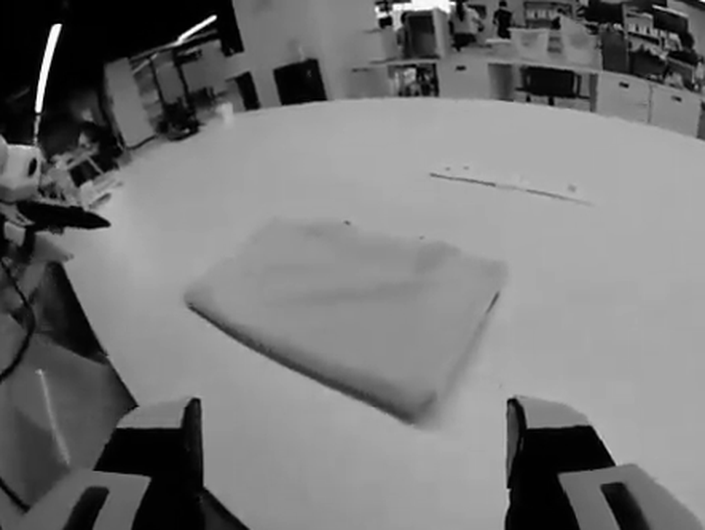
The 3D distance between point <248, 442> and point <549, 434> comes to 263 mm.
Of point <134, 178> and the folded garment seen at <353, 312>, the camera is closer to the folded garment seen at <353, 312>.
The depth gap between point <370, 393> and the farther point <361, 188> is 322 mm.
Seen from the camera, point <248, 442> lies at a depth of 262 mm.
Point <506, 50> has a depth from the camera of 2030 mm.
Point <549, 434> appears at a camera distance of 75 mm.
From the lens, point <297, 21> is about 2412 mm away.
